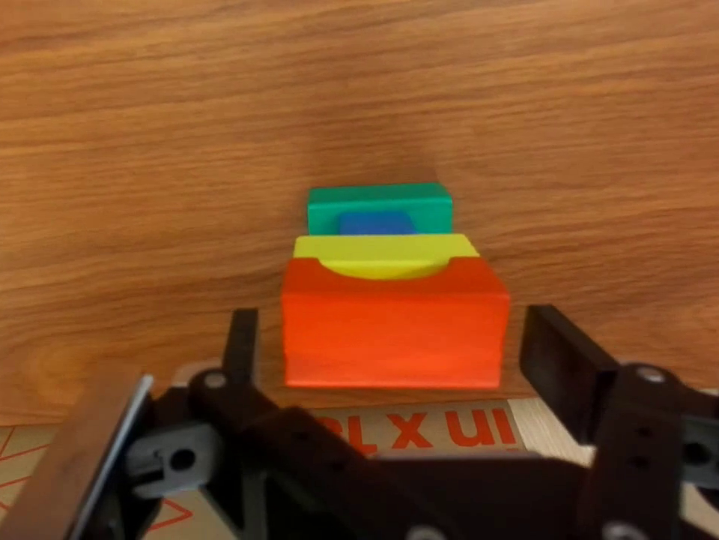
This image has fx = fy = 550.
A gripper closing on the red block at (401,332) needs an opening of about 3.1 centimetres.
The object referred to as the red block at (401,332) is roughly 6.2 centimetres long.
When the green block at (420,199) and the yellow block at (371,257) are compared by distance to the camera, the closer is the yellow block.
